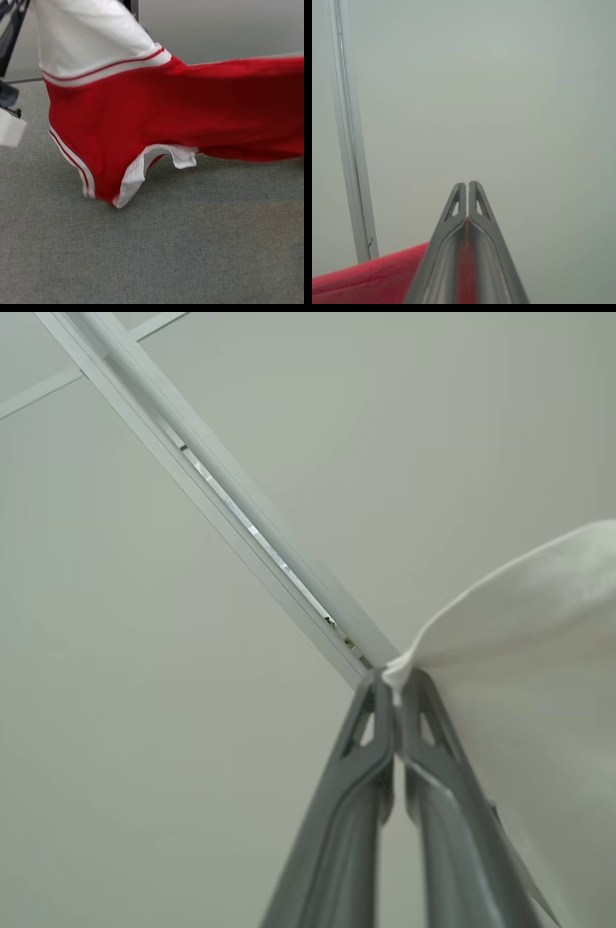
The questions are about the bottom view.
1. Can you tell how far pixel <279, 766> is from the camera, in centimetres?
Its depth is about 57.1 centimetres.
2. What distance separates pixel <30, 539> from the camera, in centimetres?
Approximately 61.8 centimetres.
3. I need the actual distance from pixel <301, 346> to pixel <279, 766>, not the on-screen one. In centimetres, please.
About 55.1 centimetres, straight-line.
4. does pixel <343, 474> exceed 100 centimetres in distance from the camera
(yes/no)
no
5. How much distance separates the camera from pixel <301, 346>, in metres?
0.672 metres.
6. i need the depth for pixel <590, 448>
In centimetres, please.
Looks like 67.1 centimetres.
